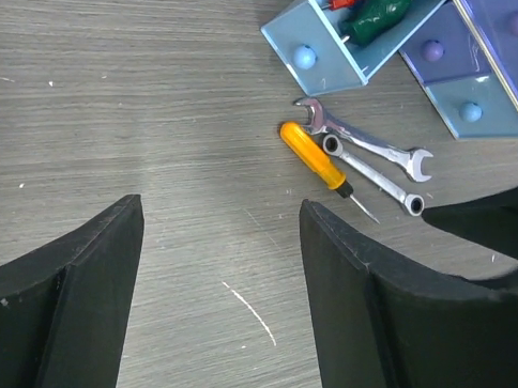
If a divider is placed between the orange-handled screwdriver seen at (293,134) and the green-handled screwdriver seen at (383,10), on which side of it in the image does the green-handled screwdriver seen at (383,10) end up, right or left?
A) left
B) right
B
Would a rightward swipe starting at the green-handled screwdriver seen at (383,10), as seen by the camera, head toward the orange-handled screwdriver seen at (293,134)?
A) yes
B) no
B
